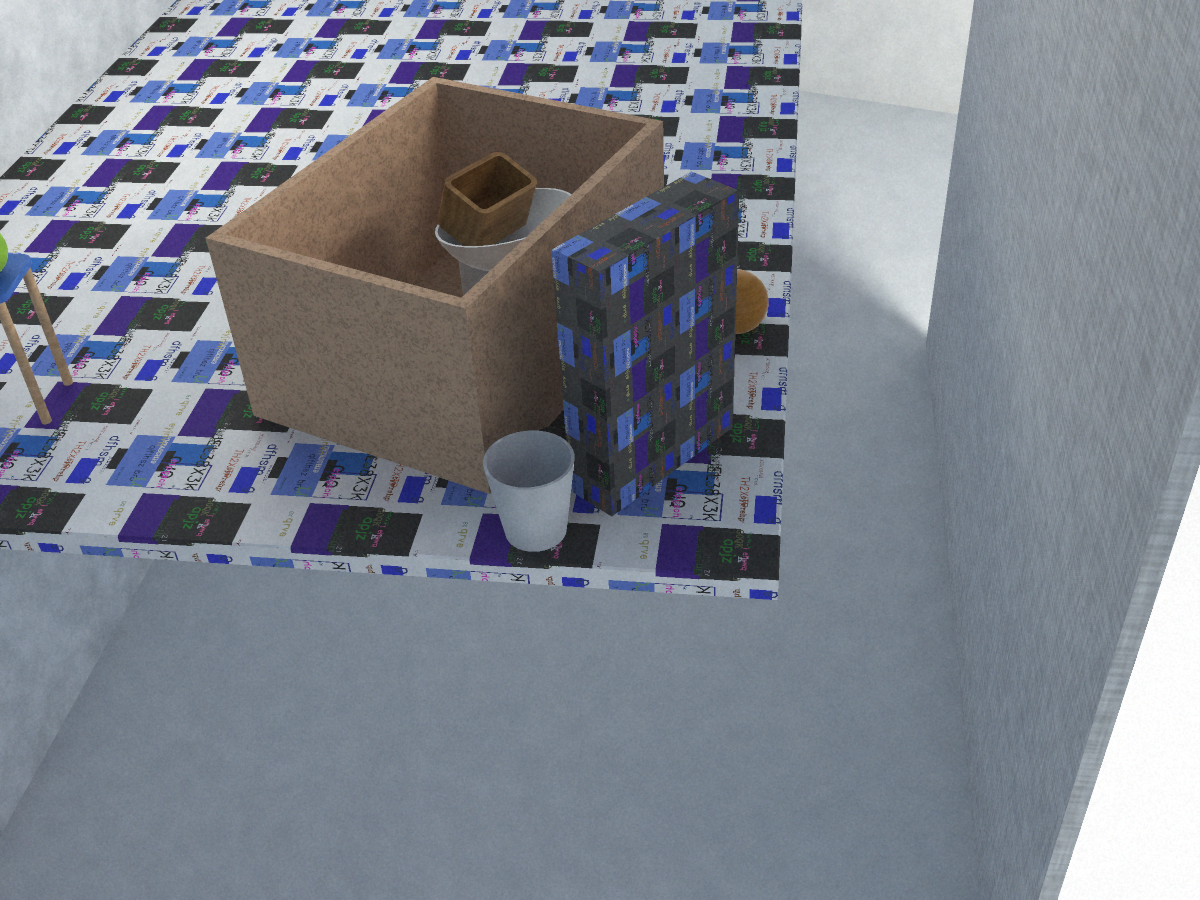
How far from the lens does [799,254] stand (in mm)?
3113

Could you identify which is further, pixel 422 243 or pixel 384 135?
pixel 422 243

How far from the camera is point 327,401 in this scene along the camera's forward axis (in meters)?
1.338

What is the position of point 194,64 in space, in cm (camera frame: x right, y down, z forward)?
(-66.4, -63.1, 215.0)

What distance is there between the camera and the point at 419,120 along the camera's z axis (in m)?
1.519

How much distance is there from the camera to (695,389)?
1.278 meters

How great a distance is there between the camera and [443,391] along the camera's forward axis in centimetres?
124.2

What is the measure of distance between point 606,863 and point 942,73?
2532 mm

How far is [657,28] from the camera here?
7.155ft

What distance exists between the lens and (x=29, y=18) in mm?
1924

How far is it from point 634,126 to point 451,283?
12.29 inches

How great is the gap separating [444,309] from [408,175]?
1.357 ft

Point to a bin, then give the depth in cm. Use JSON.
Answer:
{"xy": [485, 192], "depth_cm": 146.8}

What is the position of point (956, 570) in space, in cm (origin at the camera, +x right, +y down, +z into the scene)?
(59.5, 20.1, 219.2)

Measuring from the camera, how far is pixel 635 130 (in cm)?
143.5

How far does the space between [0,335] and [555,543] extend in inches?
30.52

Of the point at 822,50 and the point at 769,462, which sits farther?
the point at 822,50

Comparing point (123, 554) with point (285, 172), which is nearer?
point (123, 554)
